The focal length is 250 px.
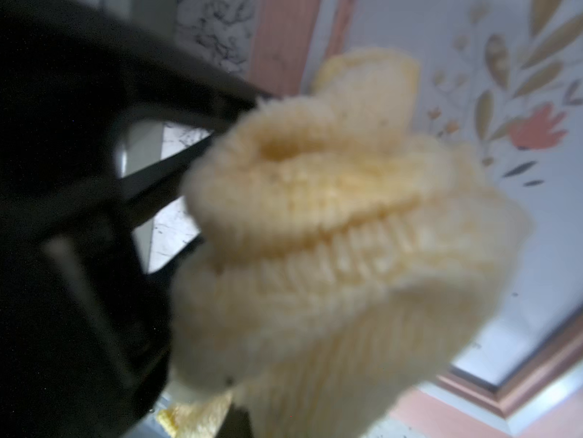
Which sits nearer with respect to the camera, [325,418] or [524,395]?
[325,418]

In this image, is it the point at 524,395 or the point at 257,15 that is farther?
the point at 524,395

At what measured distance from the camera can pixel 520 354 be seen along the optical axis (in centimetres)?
10.4

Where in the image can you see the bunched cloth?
(332, 235)

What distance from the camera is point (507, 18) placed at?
6.9 cm

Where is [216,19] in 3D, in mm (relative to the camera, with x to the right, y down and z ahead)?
(-30, -73, 93)

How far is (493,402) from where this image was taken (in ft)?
0.376

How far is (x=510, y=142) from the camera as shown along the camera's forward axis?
0.259ft

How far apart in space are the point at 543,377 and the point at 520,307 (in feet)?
0.105

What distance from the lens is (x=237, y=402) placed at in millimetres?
63

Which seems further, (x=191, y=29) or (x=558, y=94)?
(x=191, y=29)

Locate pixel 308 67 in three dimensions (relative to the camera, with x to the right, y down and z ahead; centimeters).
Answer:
(0.5, -4.7, 8.0)

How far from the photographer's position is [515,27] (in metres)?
0.069

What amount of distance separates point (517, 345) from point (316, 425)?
93mm

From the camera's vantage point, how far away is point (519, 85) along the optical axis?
7.3cm

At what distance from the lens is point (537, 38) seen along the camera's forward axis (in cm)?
6.9

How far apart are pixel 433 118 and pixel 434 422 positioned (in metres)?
0.132

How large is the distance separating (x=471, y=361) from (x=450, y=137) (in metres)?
0.090
